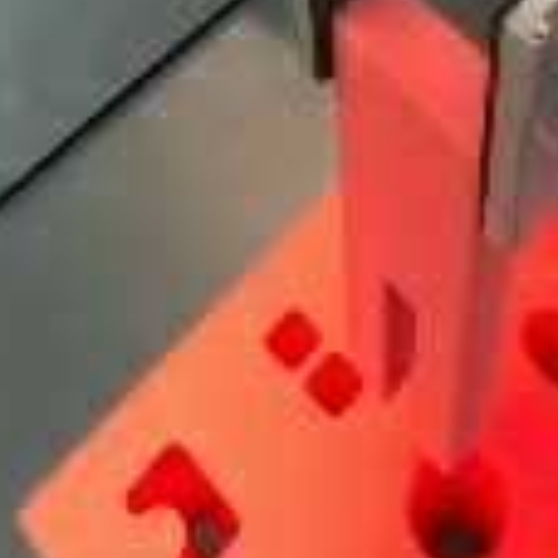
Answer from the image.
<question>Determine whether the point at 545,144 or the point at 457,487 is closer to the camera.</question>
<answer>the point at 545,144</answer>
<question>depth of the point at 526,134</question>
<answer>11.1 centimetres</answer>
<question>What's the camera's distance to the point at 261,438?</question>
<answer>29.8 centimetres</answer>
<question>Is it the point at 354,80 or the point at 129,423 that's closer to the camera?</question>
<answer>the point at 354,80</answer>
<question>In this picture, how far from the camera is the point at 80,31?</question>
<answer>47.4 centimetres</answer>
